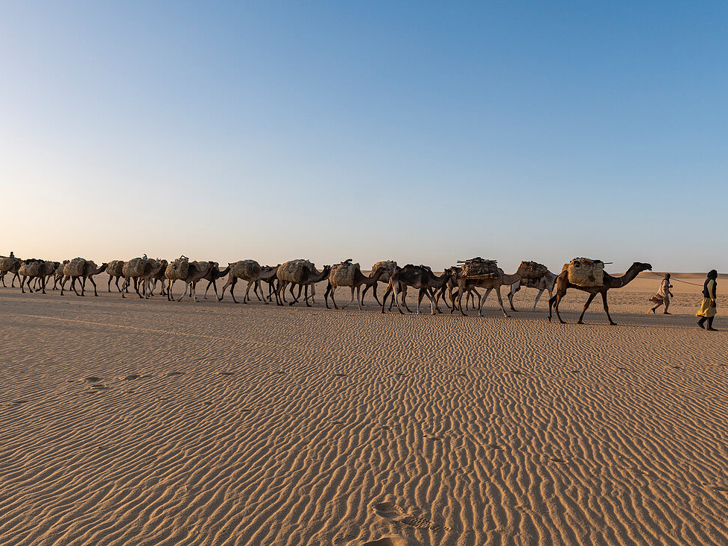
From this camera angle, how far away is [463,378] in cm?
839

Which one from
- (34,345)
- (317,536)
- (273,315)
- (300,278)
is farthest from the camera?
(300,278)

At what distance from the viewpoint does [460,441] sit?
17.3 feet

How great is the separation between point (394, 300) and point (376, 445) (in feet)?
76.2

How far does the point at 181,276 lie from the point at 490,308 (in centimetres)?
1727

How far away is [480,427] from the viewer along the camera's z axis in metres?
5.75

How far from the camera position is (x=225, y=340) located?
1268cm

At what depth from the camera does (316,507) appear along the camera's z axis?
3.82m

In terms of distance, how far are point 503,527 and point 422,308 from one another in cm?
2080

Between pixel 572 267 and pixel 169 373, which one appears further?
pixel 572 267

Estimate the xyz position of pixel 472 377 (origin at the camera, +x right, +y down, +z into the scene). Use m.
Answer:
(2.02, 1.94, 8.51)

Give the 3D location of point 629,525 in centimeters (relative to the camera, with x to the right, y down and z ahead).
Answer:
(207, 197, 353)

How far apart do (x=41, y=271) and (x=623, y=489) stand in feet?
129

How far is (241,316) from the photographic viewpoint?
744 inches

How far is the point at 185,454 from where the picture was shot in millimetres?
4910

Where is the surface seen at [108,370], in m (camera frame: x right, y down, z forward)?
(-4.85, 1.86, 8.99)

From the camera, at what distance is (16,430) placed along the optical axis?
5.67 meters

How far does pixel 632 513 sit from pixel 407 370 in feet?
18.2

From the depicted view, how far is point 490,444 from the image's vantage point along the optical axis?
5205mm

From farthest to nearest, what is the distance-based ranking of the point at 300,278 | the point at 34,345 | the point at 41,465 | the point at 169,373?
1. the point at 300,278
2. the point at 34,345
3. the point at 169,373
4. the point at 41,465

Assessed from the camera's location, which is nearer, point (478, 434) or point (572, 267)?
point (478, 434)

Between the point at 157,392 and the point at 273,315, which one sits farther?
the point at 273,315

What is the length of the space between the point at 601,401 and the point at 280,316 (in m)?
14.1
